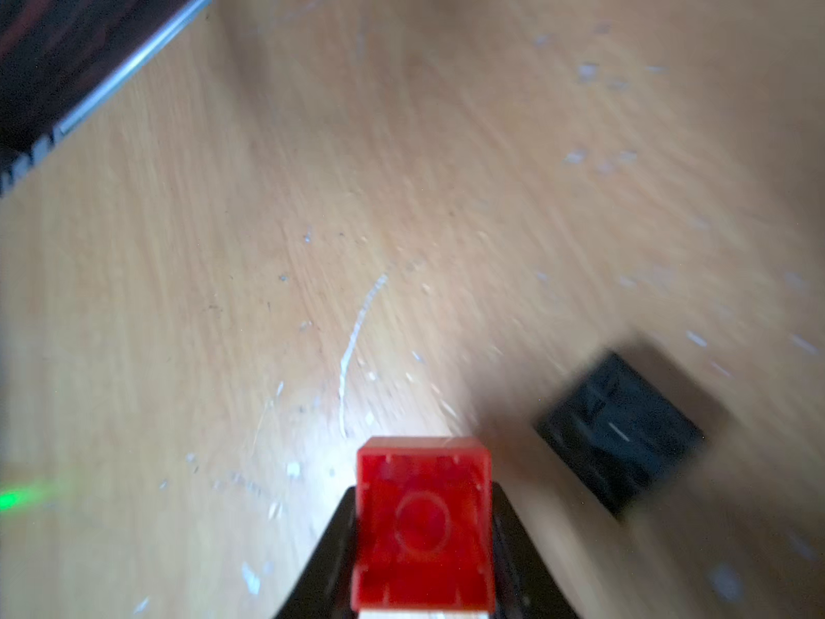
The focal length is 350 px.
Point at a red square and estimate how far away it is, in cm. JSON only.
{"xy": [424, 480], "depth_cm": 7.8}
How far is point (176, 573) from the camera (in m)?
0.157
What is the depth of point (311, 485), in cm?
14.2
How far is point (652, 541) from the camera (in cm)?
10.2
